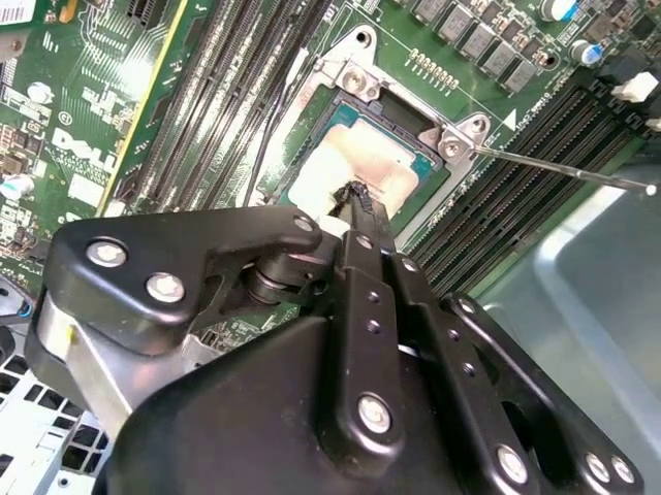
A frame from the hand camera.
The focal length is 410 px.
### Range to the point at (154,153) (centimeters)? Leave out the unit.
16.4

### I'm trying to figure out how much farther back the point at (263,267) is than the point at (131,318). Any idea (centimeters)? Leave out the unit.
4.4

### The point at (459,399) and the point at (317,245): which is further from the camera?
point at (317,245)

